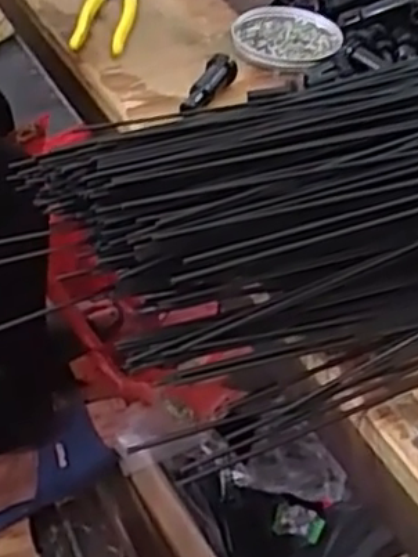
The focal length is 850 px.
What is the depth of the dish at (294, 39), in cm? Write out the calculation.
Endpoints: (230, 39), (344, 39)
Real size ≈ 9.6 cm
Size in the image = 344 - 230 = 114 px
Distance from the camera = focal length × real size / size in the image = 850 × 9.6 / 114 = 71.6 cm
